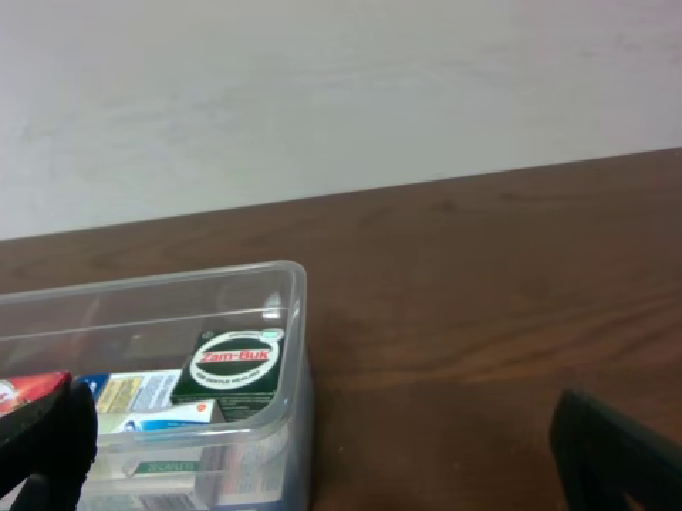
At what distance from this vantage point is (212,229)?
0.578 metres

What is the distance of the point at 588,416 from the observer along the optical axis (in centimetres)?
8.5

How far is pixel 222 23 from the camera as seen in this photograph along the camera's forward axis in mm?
512

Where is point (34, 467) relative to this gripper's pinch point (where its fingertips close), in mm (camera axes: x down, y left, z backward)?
(1, 47, 20)

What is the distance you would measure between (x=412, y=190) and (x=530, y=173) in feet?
0.484

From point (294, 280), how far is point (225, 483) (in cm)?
11.6

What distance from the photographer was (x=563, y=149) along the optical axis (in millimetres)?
589

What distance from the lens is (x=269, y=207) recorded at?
611 mm

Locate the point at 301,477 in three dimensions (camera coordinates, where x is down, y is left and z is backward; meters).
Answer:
(0.126, 0.022, -0.260)

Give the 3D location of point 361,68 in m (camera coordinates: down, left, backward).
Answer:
(-0.219, -0.024, -0.539)

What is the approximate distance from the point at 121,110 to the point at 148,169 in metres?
0.080

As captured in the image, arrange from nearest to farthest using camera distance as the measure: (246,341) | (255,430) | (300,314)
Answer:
(255,430) < (300,314) < (246,341)

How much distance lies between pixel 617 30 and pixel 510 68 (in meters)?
0.117

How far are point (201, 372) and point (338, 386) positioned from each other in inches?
3.93

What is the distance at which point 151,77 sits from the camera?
0.541 meters

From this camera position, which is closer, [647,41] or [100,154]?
[647,41]

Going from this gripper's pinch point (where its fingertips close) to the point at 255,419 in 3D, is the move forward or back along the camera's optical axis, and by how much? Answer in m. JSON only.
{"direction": "forward", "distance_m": 0.119}

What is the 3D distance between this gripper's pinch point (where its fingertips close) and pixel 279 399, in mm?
133

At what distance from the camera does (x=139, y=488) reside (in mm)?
217

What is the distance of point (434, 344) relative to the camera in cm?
35.1

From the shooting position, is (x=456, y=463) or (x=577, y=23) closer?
(x=456, y=463)

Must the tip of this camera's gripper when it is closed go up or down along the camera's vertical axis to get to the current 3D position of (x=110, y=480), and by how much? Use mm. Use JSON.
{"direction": "down", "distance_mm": 77}

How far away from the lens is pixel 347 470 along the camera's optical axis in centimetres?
27.0

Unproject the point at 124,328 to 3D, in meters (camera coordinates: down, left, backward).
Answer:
(0.055, 0.162, -0.338)

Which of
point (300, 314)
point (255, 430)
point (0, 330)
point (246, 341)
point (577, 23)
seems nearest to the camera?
point (255, 430)

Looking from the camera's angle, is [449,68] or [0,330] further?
[449,68]

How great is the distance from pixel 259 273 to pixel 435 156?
36.9 centimetres
